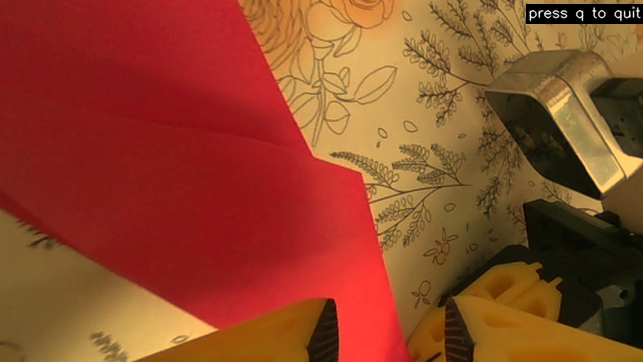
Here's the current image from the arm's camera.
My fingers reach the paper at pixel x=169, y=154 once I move 0.048 meters left, 0.024 meters up and 0.023 meters forward.
